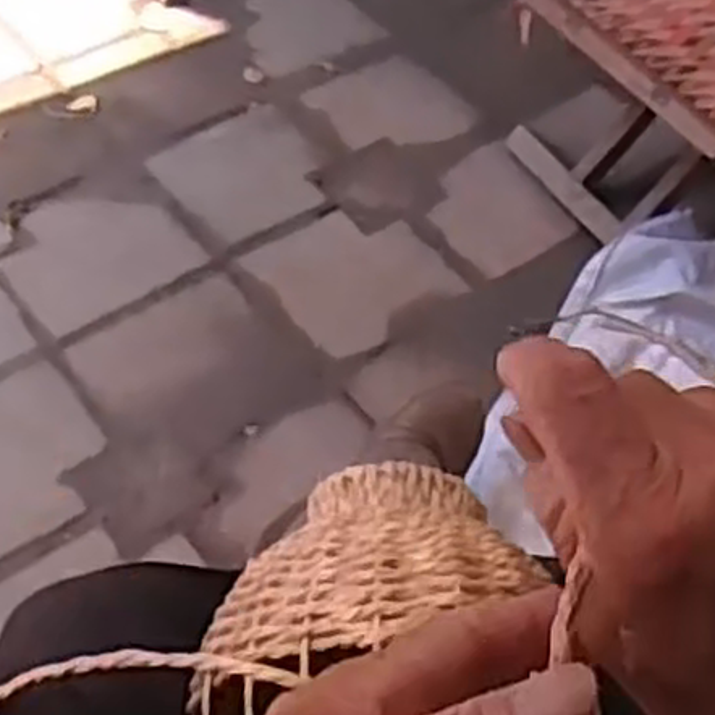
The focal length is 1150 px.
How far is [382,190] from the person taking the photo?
1384mm

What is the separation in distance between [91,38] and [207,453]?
720mm

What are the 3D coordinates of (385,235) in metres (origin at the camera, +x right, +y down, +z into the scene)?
(0.035, -0.141, 1.342)

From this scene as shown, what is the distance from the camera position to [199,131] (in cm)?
146.2

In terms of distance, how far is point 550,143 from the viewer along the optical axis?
138.0 cm

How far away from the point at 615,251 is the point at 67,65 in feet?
2.523

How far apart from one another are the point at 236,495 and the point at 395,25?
76.7 cm

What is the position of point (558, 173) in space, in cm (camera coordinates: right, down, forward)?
(24.0, -21.8, 135.4)

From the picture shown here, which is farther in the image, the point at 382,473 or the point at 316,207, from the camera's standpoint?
the point at 316,207

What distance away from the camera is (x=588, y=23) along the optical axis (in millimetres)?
1193

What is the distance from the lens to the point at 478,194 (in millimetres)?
1366

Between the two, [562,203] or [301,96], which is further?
[301,96]

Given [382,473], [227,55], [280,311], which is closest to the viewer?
[382,473]

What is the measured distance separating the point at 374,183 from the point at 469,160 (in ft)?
0.392

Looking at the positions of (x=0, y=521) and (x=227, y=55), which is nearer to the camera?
(x=0, y=521)

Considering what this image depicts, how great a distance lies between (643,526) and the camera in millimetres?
241

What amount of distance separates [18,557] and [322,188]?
0.564 m

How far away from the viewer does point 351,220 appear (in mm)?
1354

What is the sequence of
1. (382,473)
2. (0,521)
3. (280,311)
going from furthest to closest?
(280,311) > (0,521) > (382,473)

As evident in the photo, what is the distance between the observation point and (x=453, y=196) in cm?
137.0

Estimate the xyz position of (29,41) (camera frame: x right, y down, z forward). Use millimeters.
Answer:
(-420, -412, 1594)

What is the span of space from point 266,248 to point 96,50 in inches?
17.79

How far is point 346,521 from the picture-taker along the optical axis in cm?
49.3
